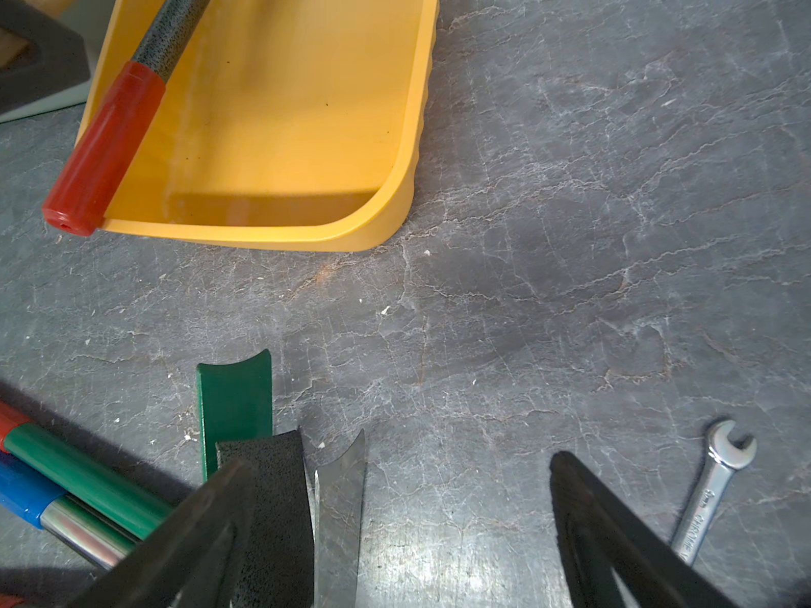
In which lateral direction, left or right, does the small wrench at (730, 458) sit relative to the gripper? right
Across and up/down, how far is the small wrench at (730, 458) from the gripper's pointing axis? right: 169 mm, down: 61 mm
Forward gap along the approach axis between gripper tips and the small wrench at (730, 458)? 60 mm
